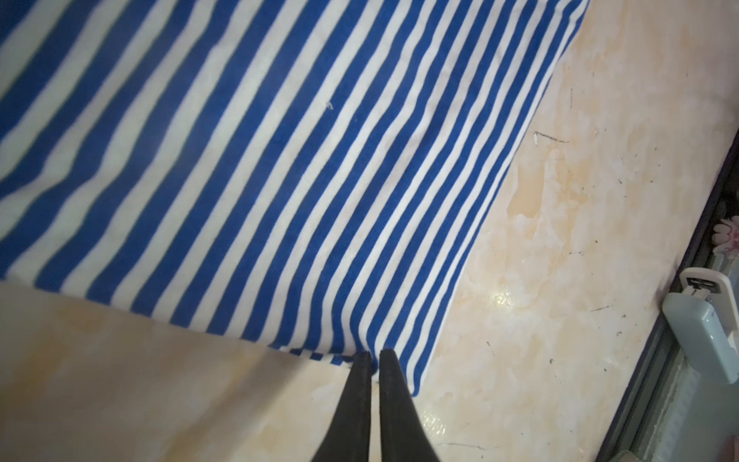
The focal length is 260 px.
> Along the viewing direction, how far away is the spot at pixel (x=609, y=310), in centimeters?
approx. 21.0 cm
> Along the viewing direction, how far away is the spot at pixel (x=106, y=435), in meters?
approx. 0.085 m
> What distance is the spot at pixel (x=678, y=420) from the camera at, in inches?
approx. 10.7 in
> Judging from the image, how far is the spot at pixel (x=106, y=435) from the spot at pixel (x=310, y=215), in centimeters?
approx. 9.4 cm
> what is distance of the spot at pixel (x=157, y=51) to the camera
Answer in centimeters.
approx. 6.8 cm
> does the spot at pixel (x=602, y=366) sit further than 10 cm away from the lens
yes
